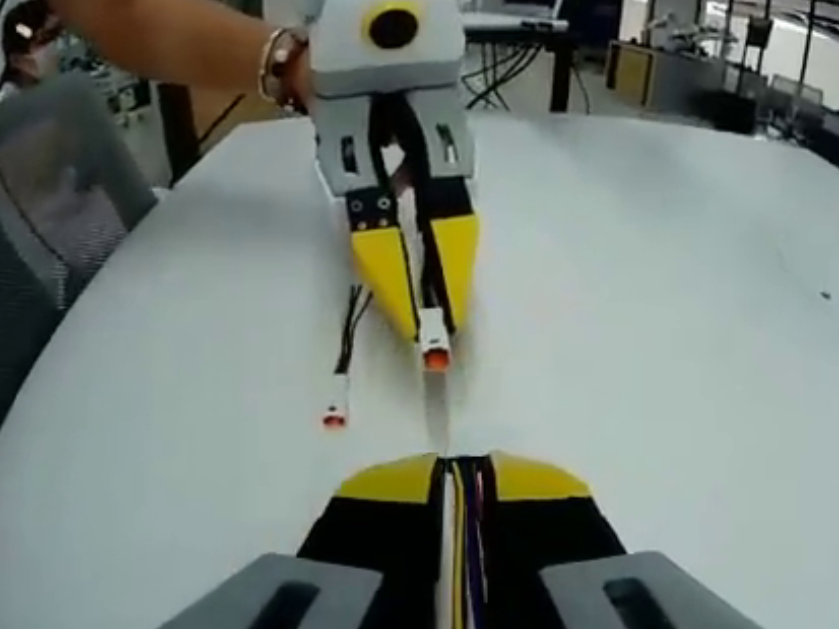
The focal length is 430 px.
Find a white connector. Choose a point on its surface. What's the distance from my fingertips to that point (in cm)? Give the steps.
Where the fingertips would meet: pixel (489, 445), depth ≈ 12.8 cm
White connector: pixel (431, 337), depth ≈ 16.7 cm
Forward = object depth − fingertip depth = 16.7 − 12.8 = 3.9 cm
Right of the fingertips ≈ -2.0 cm
Down from the fingertips ≈ -2.9 cm
Distance = √(forward² + right² + down²) = √(3.9² + (-2.0)² + (-2.9)²) = 5.3 cm
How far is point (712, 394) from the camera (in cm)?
18.8
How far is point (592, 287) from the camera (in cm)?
26.4
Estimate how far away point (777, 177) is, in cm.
51.1
